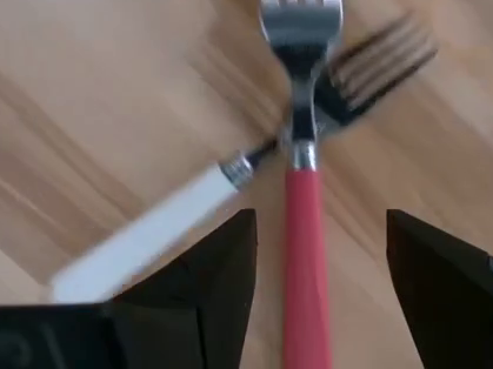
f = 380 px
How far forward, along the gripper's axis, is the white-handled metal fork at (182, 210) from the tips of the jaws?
3.1 centimeters

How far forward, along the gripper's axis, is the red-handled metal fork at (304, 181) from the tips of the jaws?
3.4 centimeters

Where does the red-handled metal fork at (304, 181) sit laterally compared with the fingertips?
left: 0.5 centimeters

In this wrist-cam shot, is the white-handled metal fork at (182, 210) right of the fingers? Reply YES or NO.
NO

